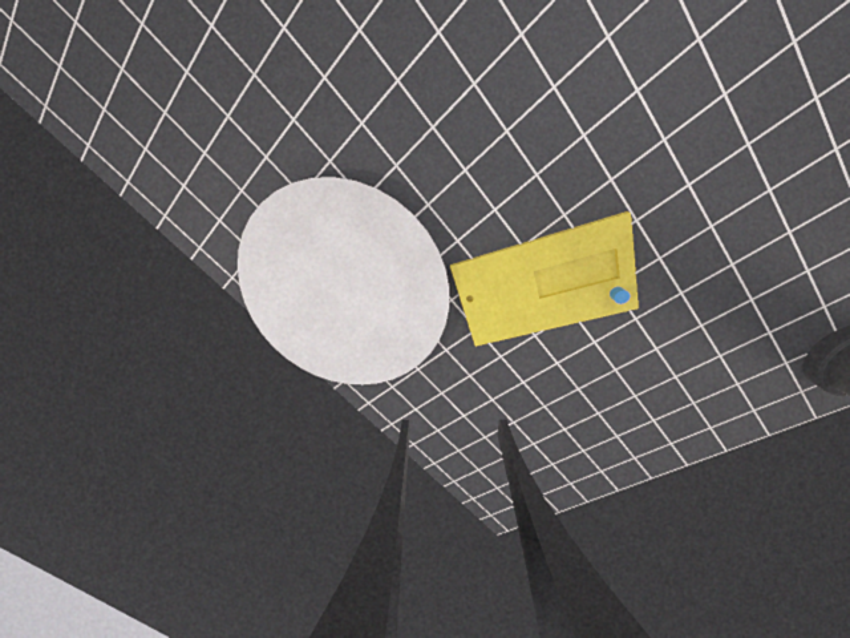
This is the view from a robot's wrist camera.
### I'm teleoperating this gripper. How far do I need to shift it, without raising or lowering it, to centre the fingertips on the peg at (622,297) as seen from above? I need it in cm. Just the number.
17.9

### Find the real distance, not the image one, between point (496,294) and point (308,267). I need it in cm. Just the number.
23.8

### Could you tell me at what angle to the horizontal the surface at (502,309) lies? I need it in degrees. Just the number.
0

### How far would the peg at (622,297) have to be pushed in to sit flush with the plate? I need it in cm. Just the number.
1.4

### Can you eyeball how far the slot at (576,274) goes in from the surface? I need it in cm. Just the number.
0.7

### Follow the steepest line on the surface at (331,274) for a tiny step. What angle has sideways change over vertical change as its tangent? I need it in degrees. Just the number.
90

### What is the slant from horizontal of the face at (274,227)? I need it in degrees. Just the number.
24

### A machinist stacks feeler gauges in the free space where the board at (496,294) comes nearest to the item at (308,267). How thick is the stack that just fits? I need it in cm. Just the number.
1.7

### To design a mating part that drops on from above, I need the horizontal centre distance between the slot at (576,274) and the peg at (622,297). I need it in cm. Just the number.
5.2

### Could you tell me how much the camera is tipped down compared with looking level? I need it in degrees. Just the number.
64

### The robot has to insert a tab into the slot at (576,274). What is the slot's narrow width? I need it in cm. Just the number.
3.5

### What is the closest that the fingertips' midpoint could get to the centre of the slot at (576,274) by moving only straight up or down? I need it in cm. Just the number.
12.9

